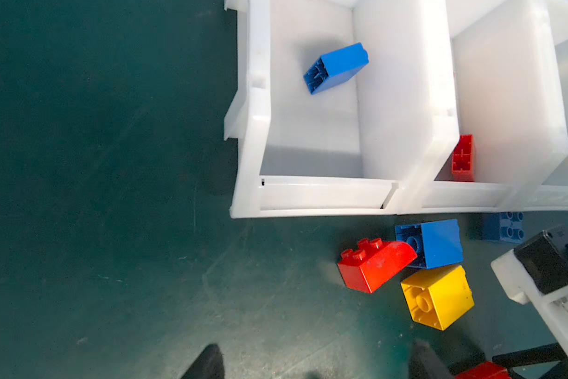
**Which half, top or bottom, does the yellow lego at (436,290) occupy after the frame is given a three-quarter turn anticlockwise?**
bottom

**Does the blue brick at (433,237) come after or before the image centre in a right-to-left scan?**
before

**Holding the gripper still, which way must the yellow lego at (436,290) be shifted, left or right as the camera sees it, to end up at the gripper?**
left

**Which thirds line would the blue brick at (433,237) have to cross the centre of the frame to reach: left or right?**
left

